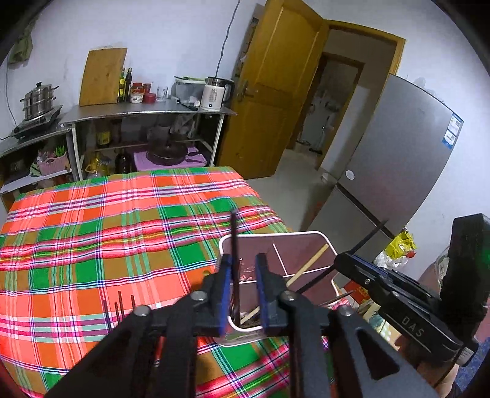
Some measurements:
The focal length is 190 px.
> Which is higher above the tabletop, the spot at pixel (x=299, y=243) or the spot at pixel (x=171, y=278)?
The spot at pixel (x=299, y=243).
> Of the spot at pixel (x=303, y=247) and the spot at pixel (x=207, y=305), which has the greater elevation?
The spot at pixel (x=207, y=305).
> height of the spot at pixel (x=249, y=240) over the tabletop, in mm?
129 millimetres.
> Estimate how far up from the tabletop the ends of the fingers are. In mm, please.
176 millimetres.
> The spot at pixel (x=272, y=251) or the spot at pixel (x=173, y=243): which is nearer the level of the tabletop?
The spot at pixel (x=173, y=243).
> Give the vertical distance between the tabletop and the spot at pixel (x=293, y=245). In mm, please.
118 millimetres.
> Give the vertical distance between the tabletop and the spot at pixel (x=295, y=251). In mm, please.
109 millimetres.
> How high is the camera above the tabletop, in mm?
284 millimetres.
